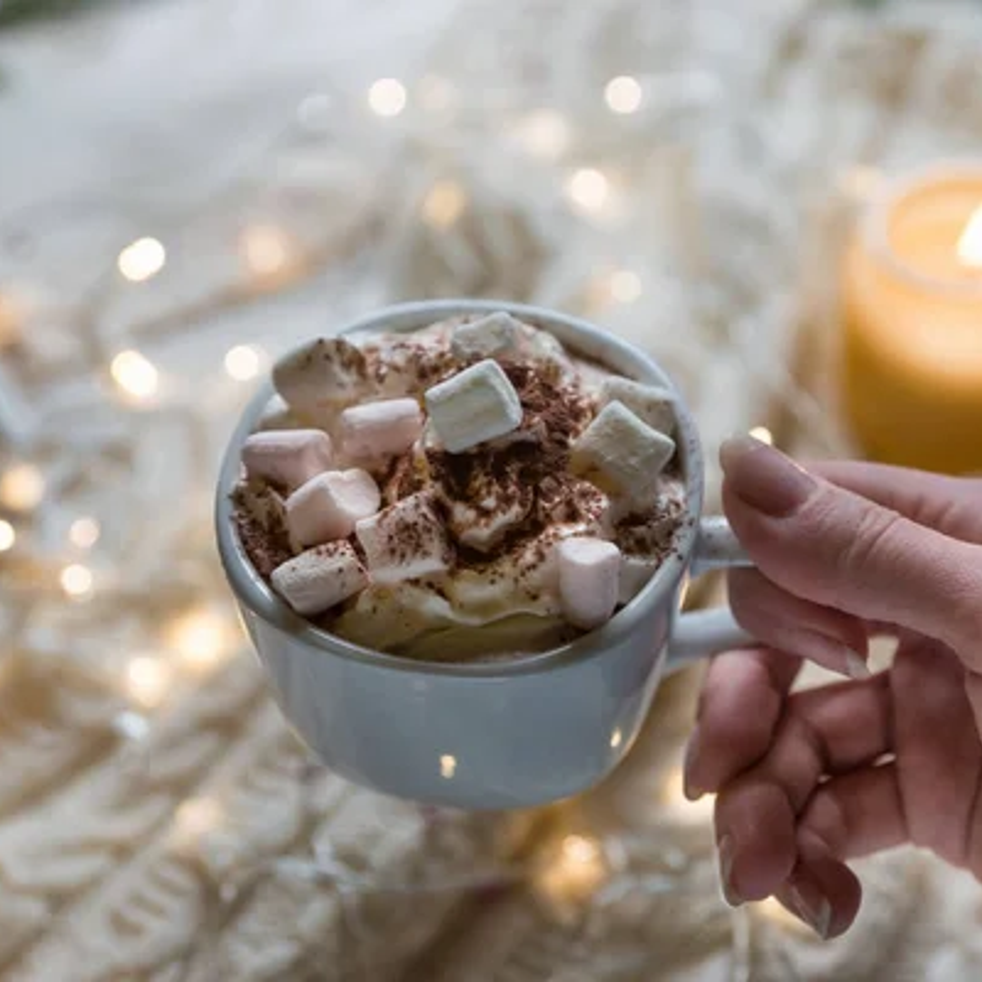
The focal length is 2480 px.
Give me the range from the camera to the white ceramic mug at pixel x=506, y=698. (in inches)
19.0 inches.

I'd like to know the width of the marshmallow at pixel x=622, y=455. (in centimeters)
1.7 centimeters.

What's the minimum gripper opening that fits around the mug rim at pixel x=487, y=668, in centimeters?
9.7 centimeters.

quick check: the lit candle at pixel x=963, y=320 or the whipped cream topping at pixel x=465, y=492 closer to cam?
The whipped cream topping.

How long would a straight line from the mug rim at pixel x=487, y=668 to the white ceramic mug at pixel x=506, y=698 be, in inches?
0.4 inches.

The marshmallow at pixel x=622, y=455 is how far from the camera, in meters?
0.487 meters.

